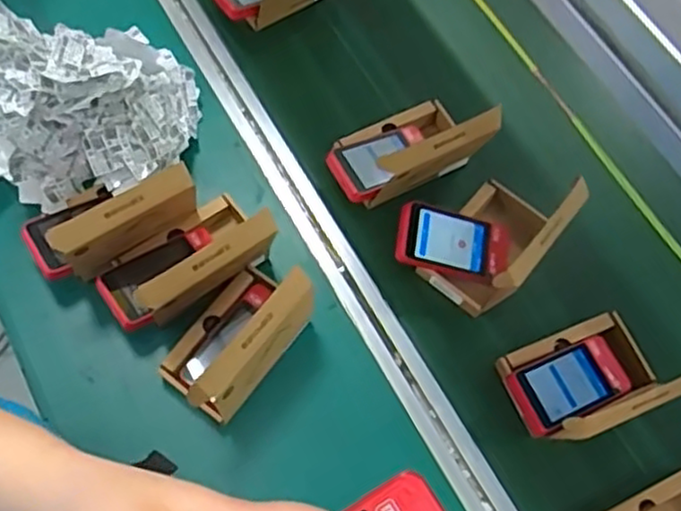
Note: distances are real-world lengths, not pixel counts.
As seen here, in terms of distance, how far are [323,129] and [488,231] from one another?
210 mm

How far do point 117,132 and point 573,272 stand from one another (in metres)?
0.483

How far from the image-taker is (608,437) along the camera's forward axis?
2.310 ft

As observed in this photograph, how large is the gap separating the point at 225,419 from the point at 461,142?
349 millimetres

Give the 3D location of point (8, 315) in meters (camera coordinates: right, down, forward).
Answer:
(-0.333, 0.060, 0.707)

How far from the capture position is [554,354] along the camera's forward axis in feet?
2.321

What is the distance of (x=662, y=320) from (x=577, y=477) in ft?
0.599

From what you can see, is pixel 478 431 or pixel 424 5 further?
pixel 424 5

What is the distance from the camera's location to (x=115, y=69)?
624mm

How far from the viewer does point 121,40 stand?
72.9 cm

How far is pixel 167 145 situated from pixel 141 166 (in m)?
0.038

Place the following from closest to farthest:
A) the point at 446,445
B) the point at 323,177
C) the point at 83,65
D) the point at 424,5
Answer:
the point at 83,65
the point at 446,445
the point at 323,177
the point at 424,5

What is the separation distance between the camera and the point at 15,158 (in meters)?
0.711

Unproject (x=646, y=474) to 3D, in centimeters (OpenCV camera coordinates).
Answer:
(29.8, 21.4, 68.8)

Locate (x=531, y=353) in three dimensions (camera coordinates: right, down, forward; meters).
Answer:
(0.190, 0.097, 0.701)

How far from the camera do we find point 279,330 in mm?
602

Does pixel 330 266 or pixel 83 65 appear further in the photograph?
pixel 330 266

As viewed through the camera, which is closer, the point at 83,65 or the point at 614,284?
the point at 83,65

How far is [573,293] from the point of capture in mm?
744

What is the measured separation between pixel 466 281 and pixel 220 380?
0.284 metres

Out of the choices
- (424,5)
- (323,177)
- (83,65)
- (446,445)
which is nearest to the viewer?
(83,65)

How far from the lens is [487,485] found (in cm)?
68.1

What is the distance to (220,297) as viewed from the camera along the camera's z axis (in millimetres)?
683
